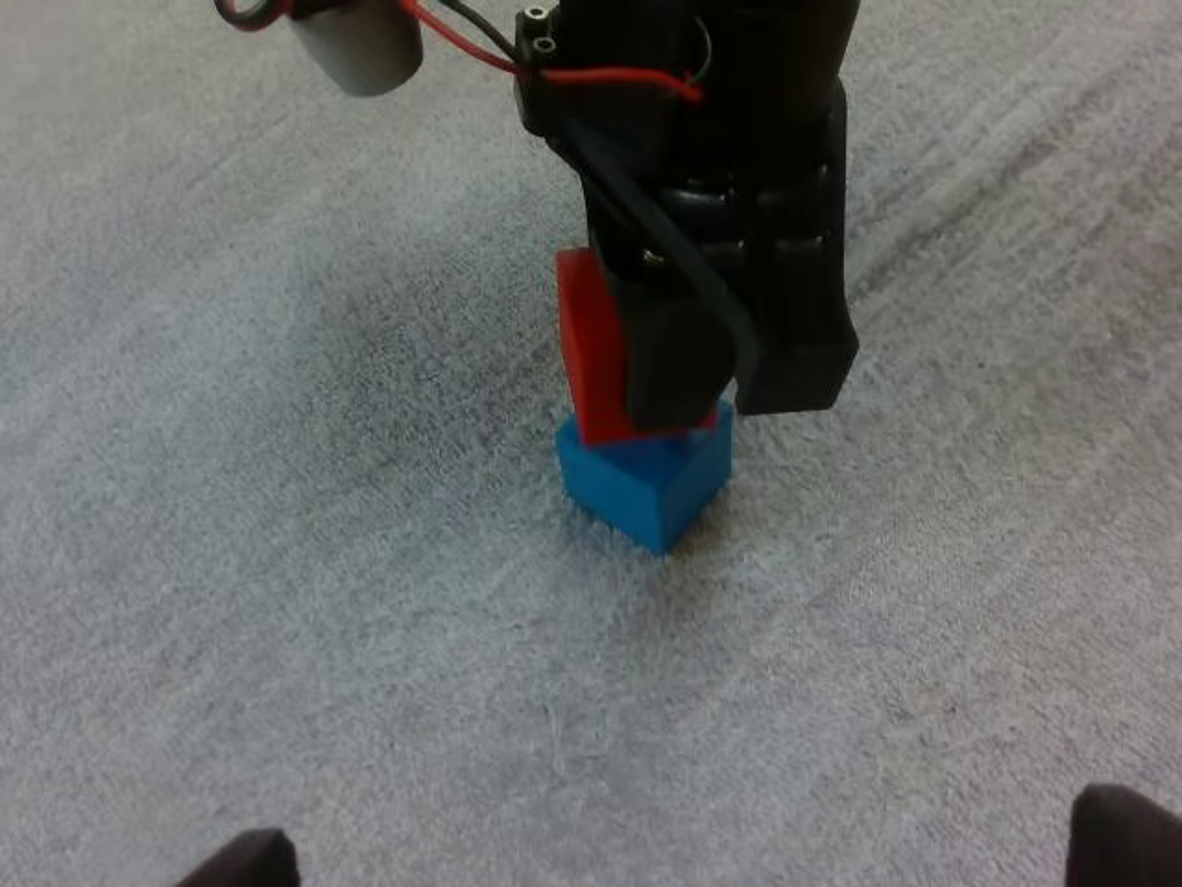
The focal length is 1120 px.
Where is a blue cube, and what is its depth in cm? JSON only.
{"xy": [647, 488], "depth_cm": 34.4}
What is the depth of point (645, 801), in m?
0.340
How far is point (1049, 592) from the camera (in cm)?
34.7
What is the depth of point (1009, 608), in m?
0.347
